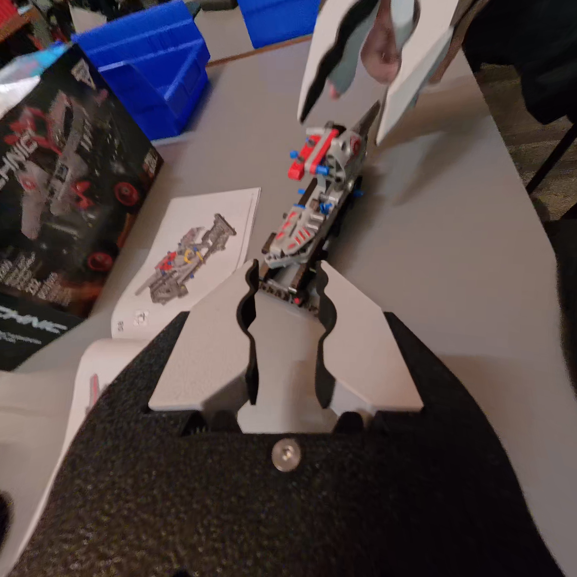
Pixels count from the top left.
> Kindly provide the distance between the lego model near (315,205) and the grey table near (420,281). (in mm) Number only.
108
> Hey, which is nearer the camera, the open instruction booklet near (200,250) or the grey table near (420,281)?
grey table
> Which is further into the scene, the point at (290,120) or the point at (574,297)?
point at (290,120)
